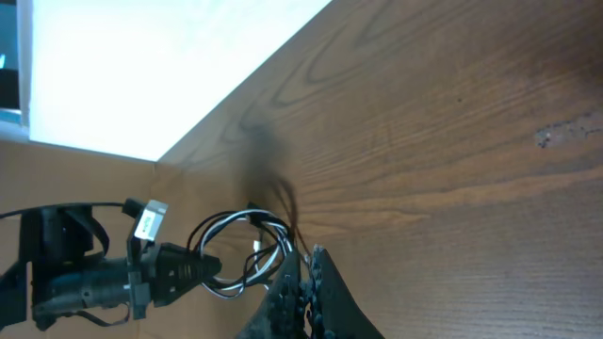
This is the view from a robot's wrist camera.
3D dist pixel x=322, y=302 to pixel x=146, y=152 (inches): 42
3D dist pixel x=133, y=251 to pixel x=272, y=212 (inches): 8
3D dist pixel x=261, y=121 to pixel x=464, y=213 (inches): 15
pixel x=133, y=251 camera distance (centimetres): 35
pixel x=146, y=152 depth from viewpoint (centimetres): 100
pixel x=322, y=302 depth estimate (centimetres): 7
